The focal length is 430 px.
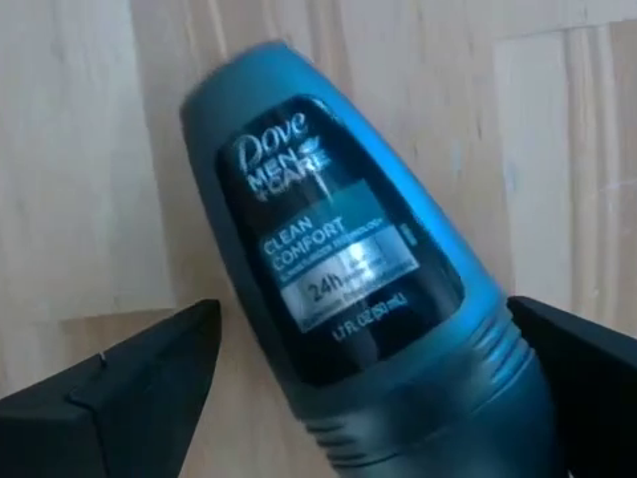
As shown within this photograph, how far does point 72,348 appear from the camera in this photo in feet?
0.37

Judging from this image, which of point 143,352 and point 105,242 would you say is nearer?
point 143,352

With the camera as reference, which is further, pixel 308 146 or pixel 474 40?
pixel 474 40

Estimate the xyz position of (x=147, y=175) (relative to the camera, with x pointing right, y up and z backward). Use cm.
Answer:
(-4.2, 1.6, -10.8)

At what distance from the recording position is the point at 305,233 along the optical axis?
7.0 cm

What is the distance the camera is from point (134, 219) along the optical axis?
0.358 feet

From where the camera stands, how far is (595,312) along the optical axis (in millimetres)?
104

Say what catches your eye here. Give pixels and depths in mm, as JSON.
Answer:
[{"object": "grey-blue deodorant roll-on", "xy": [354, 259], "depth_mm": 68}]

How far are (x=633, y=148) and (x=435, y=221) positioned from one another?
0.213 feet

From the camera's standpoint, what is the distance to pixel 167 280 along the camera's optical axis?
110 millimetres

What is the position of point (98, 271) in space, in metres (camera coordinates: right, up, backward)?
(-0.056, -0.008, -0.111)

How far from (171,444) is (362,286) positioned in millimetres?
49

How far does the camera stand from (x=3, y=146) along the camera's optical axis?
10.9cm

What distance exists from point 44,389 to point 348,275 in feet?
0.16

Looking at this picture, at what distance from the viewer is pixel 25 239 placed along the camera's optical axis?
111 millimetres

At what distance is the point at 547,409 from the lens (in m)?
0.07
